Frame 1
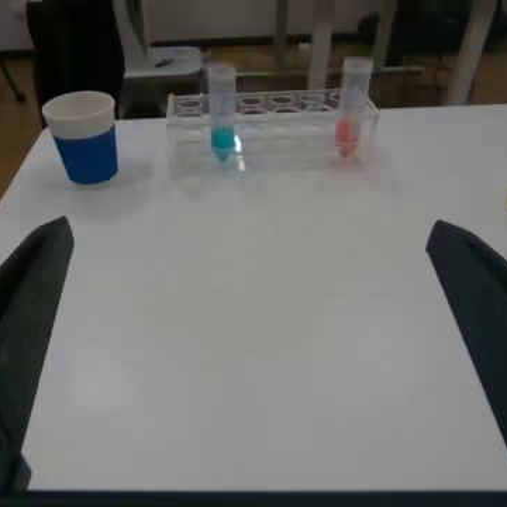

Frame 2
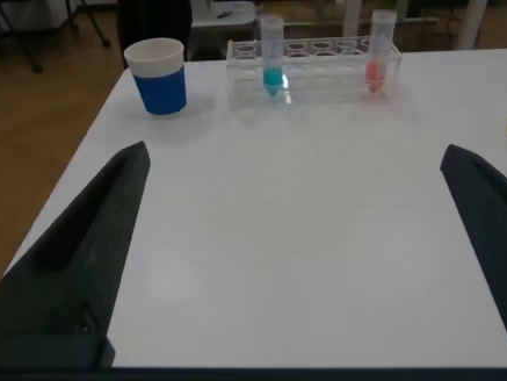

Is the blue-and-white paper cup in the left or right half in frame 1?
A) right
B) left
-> B)
